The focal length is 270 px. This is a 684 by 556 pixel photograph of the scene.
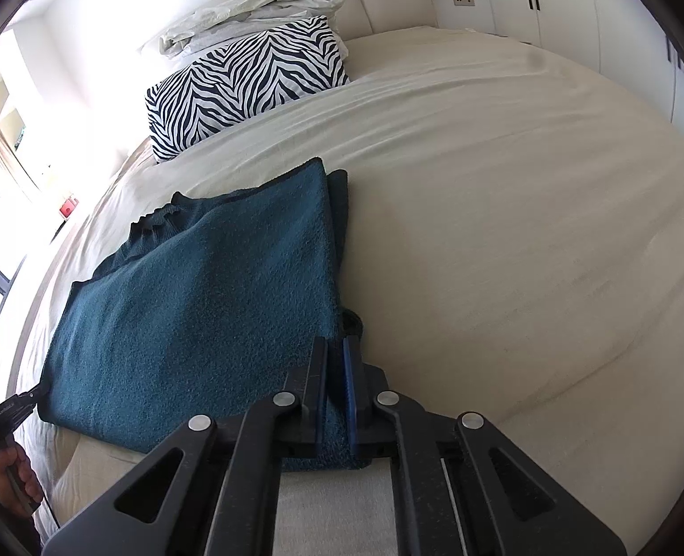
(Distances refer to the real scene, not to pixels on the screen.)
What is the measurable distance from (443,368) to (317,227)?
4.90 inches

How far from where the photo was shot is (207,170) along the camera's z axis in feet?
1.27

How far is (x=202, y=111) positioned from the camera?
531 mm

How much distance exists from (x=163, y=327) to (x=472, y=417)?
203mm

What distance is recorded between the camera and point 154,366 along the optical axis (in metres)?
0.15

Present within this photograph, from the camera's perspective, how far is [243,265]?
7.49 inches

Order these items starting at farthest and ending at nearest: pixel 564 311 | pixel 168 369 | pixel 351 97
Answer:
pixel 351 97 > pixel 168 369 > pixel 564 311

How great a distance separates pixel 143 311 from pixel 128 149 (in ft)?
7.33

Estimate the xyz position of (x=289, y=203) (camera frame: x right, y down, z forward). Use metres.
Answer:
(-0.044, -0.062, 0.220)

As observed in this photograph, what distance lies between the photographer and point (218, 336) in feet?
0.52

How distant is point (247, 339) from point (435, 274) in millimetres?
121

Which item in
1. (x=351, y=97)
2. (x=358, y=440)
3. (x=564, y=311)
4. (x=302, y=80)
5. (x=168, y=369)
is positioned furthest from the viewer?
(x=302, y=80)

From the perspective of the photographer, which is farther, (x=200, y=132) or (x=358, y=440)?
(x=200, y=132)

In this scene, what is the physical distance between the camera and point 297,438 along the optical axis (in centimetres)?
6.4

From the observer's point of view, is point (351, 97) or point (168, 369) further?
point (351, 97)

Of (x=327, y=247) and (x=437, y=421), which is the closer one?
(x=437, y=421)

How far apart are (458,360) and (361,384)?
0.07m

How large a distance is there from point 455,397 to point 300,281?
111 mm

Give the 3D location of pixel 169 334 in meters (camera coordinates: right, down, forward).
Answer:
(-0.124, 0.041, 0.166)

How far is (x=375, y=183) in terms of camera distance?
23.3 centimetres

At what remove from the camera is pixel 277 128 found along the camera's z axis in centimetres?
40.2

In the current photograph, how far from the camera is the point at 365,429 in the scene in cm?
6.8

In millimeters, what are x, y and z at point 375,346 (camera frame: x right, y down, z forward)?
(19, 38, 149)
